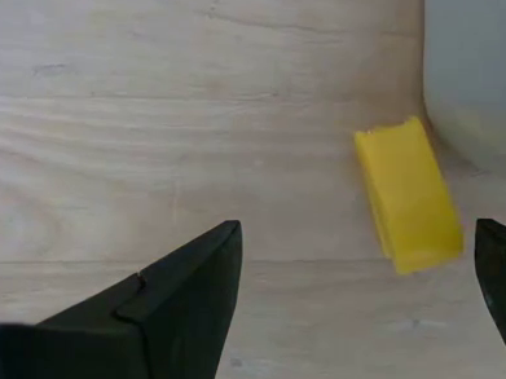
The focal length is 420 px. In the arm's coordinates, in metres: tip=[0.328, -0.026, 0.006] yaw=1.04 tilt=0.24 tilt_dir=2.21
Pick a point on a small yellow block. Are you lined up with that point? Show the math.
Small yellow block: pixel (407, 197)
Going straight down, the gripper lands at: (345, 218)
Gap right in the image: about 0.013 m
Gap up in the image: about 0.010 m
Image right, in the arm's axes = (cos(yaw), sin(yaw)) = (cos(1.04), sin(1.04)) = (0.506, 0.862)
Image up, in the arm's axes = (-sin(yaw), cos(yaw)) = (-0.862, 0.506)
Move = gap right * image right + gap up * image up = 0.013 * (0.506, 0.862) + 0.010 * (-0.862, 0.506) = (-0.002, 0.016) m
Goal = tip + move = (0.328, -0.026) + (-0.002, 0.016) = (0.326, -0.010) m
Length of the move = sqrt((-0.002)^2 + 0.016^2) = 0.016 m
Lined up (within 0.02 m)? 0.016 < 0.02, so yes
